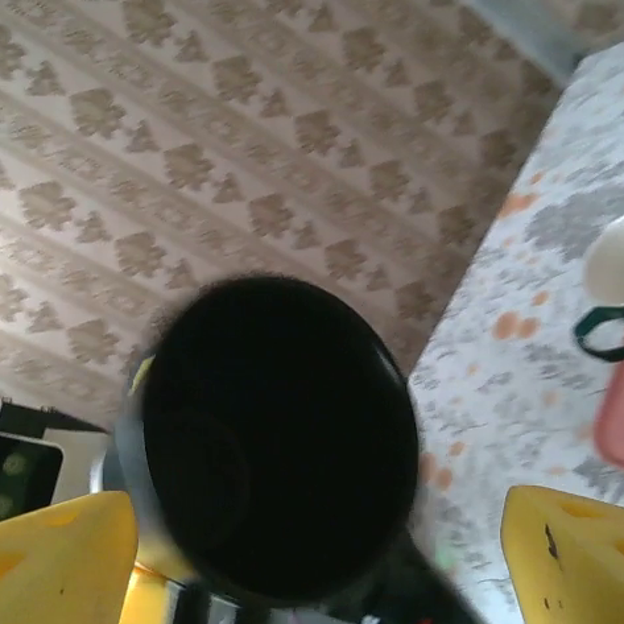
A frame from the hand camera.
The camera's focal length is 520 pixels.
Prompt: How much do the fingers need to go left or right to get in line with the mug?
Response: left by 0.6 inches

